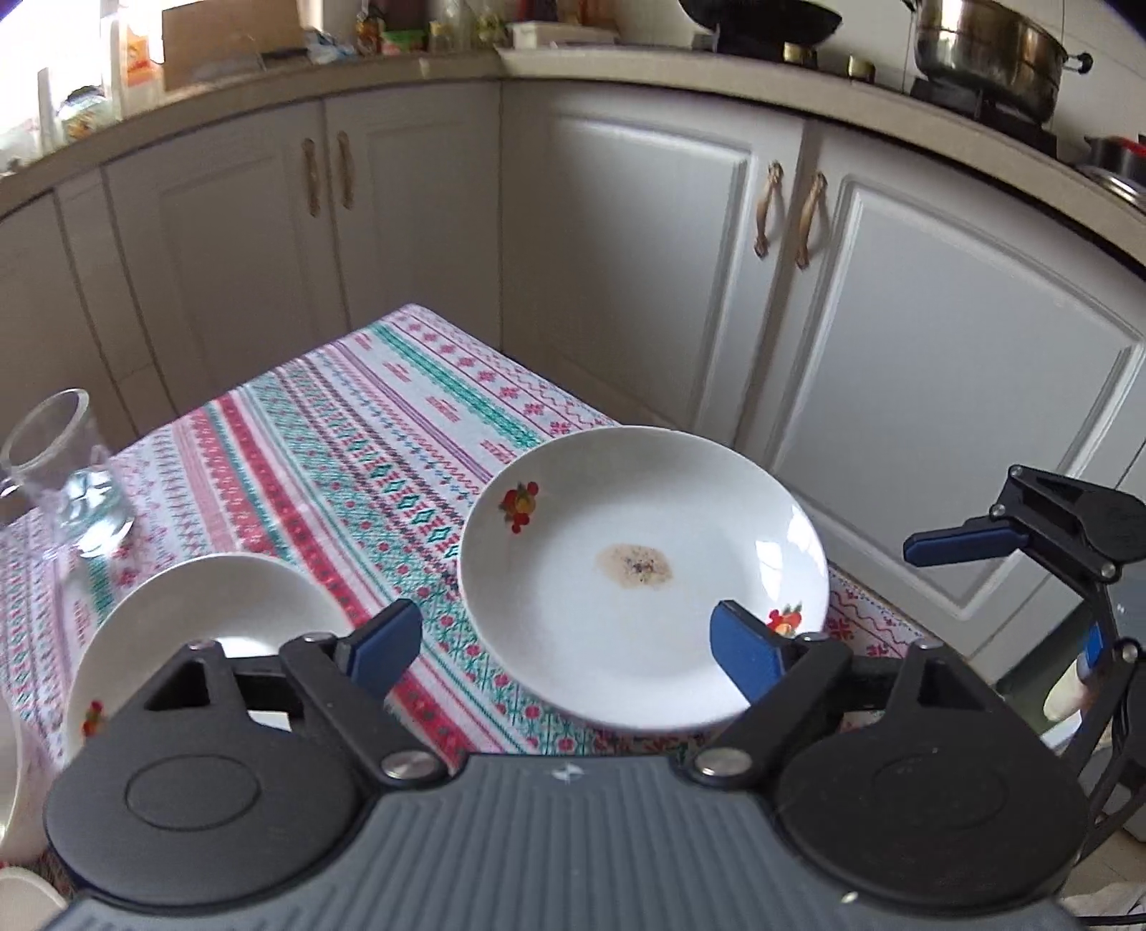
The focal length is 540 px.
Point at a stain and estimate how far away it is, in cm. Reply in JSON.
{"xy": [634, 567], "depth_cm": 29.0}
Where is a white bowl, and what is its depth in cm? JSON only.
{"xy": [599, 625], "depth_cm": 26.4}
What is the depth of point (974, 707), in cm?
6.2
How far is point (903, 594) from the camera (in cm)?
78.0
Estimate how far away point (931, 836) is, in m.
0.036
